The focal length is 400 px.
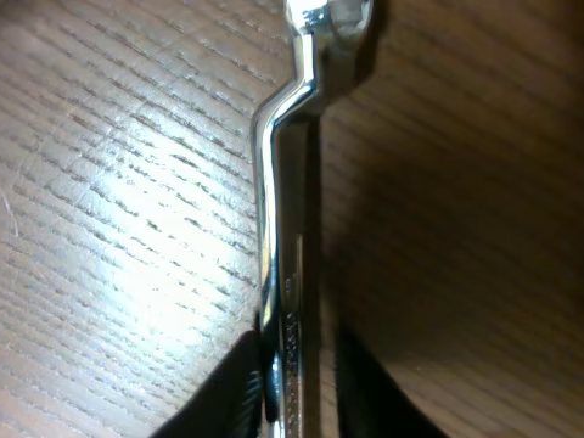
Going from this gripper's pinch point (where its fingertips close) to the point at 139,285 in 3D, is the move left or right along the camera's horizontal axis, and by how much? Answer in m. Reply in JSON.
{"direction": "left", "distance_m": 0.038}

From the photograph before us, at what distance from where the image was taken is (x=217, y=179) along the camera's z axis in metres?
0.083

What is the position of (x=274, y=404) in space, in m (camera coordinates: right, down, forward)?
(-0.004, 0.043, 0.091)

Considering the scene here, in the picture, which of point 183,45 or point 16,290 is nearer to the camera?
point 183,45

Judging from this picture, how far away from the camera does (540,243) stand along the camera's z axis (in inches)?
3.12

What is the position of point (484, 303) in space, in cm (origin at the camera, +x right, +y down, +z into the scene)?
(4.2, 1.9, 8.6)

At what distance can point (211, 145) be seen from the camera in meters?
0.081

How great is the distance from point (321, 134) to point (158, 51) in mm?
35

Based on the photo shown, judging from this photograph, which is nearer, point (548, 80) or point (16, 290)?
point (548, 80)

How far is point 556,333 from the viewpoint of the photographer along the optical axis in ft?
0.283

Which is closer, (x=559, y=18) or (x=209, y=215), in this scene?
(x=559, y=18)

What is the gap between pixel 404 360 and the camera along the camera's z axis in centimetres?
9.4

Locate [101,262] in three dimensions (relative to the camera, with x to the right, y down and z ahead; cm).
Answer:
(-4.6, 1.0, 9.5)

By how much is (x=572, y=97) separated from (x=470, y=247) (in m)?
0.033

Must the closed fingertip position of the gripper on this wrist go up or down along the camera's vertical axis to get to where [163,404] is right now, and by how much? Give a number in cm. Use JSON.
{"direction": "down", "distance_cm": 1.8}

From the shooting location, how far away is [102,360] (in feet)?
0.352

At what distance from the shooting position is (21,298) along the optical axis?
10.3 centimetres

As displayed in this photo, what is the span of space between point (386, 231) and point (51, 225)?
7.7cm

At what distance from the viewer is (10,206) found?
9.2 centimetres

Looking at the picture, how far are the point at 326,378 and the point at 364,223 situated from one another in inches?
1.69

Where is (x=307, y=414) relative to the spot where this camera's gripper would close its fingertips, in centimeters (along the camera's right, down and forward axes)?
(0.3, 1.5, 0.5)

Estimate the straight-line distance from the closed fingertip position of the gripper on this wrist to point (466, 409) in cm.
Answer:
4.5

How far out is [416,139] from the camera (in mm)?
75

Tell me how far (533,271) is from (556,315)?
0.042 ft

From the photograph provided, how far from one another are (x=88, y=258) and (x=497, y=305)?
9.5cm
